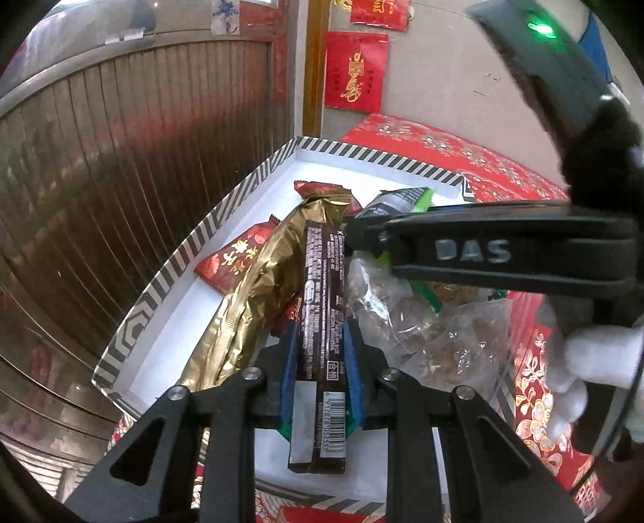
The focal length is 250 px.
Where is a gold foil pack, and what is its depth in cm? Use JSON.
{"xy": [249, 309], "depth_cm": 12.1}
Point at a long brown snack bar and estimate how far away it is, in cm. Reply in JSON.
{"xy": [318, 449], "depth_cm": 8.5}
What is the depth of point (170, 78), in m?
0.228
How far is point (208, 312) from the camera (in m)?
0.154
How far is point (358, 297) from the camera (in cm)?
13.3
